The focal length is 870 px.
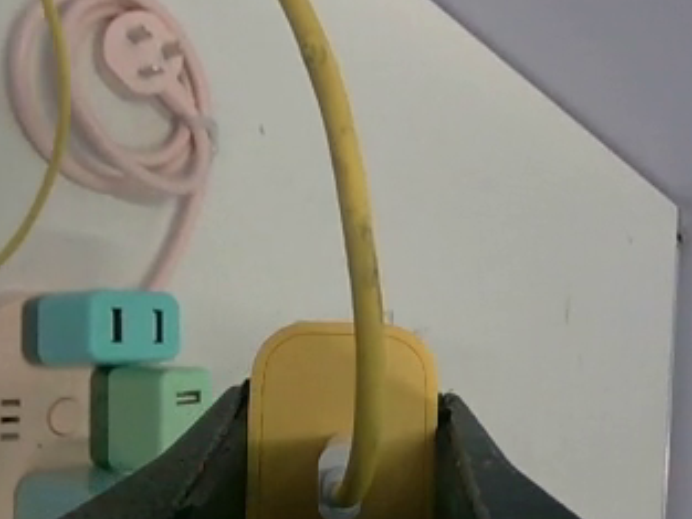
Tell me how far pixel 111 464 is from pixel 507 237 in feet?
1.31

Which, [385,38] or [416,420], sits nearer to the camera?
[416,420]

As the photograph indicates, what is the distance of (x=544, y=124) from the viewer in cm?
71.6

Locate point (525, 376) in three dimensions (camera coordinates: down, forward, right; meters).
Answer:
(0.092, 0.671, 0.141)

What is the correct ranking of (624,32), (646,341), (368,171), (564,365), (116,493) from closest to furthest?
(116,493)
(368,171)
(624,32)
(564,365)
(646,341)

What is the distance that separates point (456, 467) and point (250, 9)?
15.81 inches

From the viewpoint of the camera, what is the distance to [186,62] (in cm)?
43.0

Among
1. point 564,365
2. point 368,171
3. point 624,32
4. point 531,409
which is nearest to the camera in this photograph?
point 368,171

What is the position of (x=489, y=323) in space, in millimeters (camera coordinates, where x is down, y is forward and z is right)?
(48, 636, 107)

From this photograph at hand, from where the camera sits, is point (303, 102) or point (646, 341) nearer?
point (303, 102)

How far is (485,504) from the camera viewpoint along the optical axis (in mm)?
93

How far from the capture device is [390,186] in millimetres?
555

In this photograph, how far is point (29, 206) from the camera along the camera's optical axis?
0.37 metres

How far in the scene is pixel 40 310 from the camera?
12.77 inches

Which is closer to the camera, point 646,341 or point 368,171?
point 368,171

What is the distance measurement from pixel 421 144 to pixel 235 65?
163 millimetres

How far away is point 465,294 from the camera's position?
612 millimetres

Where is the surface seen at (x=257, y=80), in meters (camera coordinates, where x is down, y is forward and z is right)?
(-0.096, 0.472, -0.047)

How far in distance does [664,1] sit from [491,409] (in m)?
0.30

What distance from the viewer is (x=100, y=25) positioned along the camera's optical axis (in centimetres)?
40.3

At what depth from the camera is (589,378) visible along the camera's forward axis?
2.480 ft

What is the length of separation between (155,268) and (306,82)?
151 mm

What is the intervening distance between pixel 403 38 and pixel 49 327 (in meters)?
0.34
